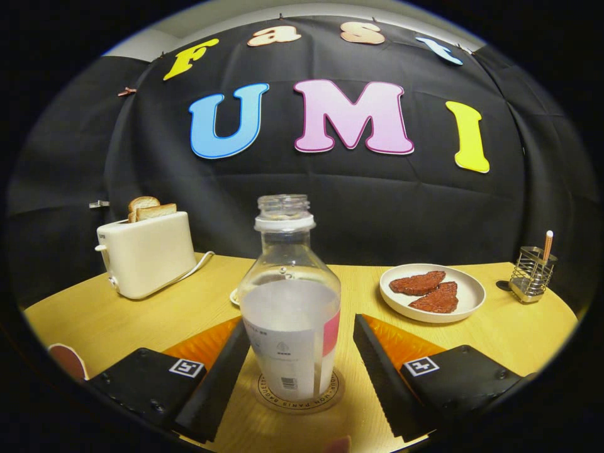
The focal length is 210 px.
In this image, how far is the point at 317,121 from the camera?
20.83 inches

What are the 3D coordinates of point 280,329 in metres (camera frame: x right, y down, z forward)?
(-0.011, 0.059, 0.091)

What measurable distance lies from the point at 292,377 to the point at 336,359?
0.086m

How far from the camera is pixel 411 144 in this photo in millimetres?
491

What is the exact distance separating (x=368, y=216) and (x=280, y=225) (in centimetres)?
49.7

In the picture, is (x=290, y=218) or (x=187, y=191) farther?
(x=187, y=191)

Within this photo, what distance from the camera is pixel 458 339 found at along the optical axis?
0.498ft

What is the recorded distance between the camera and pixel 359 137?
51.7 centimetres

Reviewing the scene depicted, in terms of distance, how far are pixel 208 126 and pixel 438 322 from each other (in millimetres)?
850

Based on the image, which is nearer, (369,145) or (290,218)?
(290,218)

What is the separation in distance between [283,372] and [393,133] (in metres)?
0.637

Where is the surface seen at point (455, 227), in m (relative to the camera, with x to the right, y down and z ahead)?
(0.476, -0.002, 0.511)

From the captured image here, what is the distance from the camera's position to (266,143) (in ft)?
1.874

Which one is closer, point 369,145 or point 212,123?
point 369,145

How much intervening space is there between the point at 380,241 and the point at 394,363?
20.64 inches

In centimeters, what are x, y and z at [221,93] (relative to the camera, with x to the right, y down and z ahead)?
(-29.8, -56.4, 55.9)

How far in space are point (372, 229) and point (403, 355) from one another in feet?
1.673

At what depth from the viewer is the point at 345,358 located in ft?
0.540

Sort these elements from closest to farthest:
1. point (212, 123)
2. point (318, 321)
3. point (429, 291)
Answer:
point (318, 321)
point (429, 291)
point (212, 123)

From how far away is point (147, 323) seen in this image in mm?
231

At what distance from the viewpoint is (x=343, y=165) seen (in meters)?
0.543

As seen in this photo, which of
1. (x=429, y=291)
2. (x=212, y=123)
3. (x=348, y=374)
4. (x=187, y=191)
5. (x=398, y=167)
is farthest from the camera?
(x=187, y=191)

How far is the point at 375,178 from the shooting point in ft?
1.749
